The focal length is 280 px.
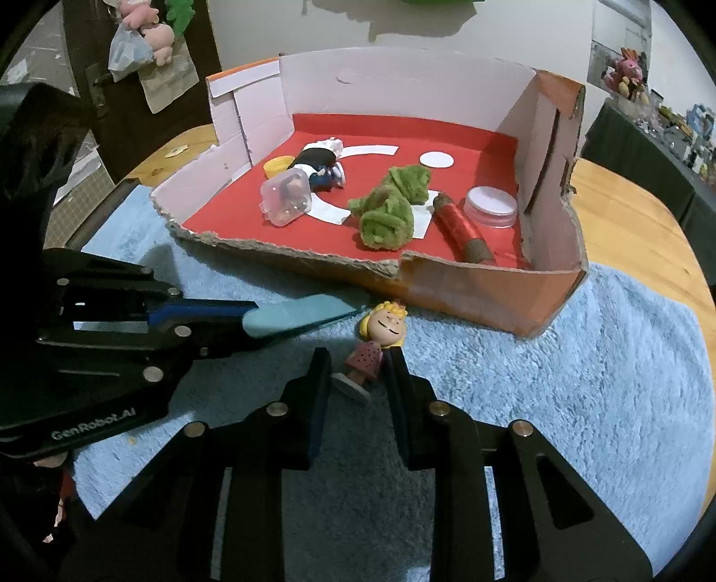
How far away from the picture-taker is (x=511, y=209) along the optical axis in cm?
16.0

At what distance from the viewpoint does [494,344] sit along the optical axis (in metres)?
0.12

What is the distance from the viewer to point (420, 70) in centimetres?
20.0

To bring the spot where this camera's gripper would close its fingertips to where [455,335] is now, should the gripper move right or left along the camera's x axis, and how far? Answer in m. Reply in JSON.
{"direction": "right", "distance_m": 0.048}

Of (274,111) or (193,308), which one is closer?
(193,308)

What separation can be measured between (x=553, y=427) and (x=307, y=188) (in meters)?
0.20

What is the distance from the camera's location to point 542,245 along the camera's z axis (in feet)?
0.45

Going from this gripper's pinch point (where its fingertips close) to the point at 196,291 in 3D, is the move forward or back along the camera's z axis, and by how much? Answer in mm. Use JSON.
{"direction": "forward", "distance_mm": 34}

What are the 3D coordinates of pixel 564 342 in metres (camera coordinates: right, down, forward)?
(0.115, 0.031, 0.117)

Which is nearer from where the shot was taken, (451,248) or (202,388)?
(202,388)

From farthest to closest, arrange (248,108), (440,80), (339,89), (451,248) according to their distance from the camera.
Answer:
(339,89)
(248,108)
(440,80)
(451,248)

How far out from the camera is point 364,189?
0.689 ft

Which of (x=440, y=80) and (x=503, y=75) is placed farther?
(x=440, y=80)

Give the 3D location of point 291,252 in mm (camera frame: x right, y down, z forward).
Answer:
(-26, -13, 110)

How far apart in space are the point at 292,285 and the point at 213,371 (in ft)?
0.22

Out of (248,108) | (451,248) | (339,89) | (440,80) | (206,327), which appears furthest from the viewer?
(339,89)

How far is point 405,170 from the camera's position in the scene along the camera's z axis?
0.18 meters

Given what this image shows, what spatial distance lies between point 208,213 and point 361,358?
18.6 cm

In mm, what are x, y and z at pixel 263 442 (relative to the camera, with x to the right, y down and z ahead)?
(-24, 41, 61)

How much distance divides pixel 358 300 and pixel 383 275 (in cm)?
4.4

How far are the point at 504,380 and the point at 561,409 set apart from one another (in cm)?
3.7

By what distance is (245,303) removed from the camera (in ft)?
0.43

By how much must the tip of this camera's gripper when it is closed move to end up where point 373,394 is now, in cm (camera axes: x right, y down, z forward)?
(0.7, 1.2, -1.3)

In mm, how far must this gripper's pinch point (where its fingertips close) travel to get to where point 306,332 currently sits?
30

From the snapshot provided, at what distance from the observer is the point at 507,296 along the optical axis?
0.10 m

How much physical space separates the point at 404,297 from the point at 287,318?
55 millimetres

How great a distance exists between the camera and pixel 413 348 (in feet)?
0.42
